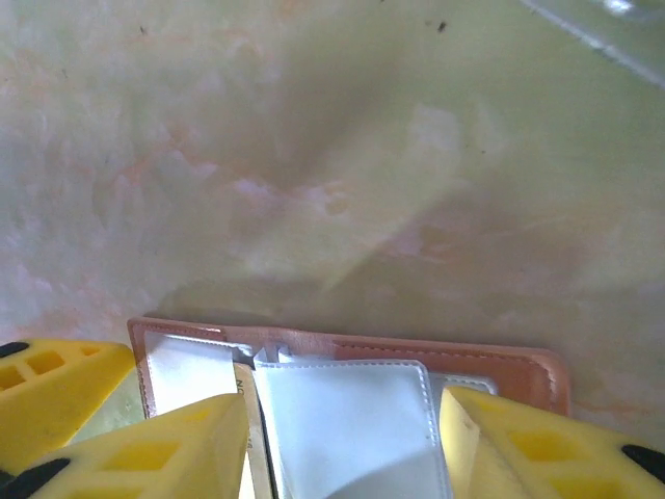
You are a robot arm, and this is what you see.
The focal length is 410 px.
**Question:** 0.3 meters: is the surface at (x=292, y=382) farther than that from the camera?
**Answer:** no

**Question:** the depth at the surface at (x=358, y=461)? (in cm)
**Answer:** 11.8 centimeters

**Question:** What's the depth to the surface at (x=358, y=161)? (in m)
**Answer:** 0.109 meters

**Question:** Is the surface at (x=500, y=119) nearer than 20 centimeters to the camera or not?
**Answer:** yes

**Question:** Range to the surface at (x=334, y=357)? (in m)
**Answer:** 0.121 meters

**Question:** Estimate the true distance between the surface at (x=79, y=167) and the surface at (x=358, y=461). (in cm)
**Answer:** 16.3 centimeters

